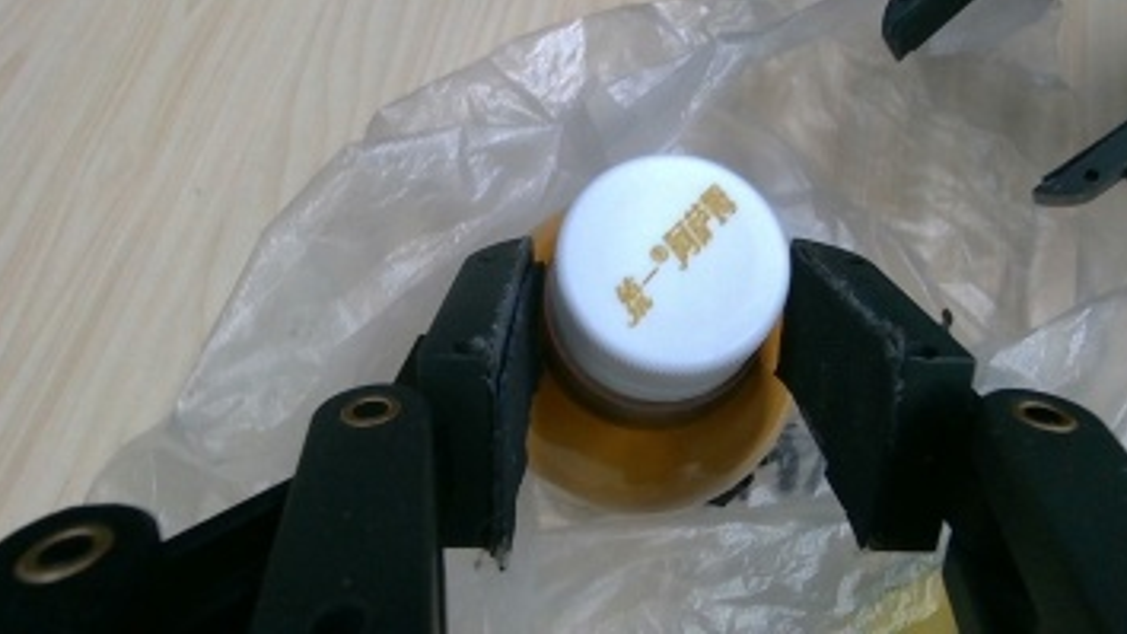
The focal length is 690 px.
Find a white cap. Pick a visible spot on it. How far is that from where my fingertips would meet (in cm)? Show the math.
Where the fingertips would meet: pixel (660, 298), depth: about 11.4 cm
White cap: pixel (666, 278), depth: about 7.8 cm
Ahead = object depth - fingertip depth = 7.8 - 11.4 = -3.6 cm
Right of the fingertips: about -0.2 cm
Down from the fingertips: about -0.4 cm
Straight-line distance = sqrt(ahead^2 + right^2 + down^2) = sqrt((-3.6)^2 + (-0.2)^2 + (-0.4)^2) = 3.6 cm
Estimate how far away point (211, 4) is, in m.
0.298
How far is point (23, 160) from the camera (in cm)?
26.9
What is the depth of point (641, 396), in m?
0.084
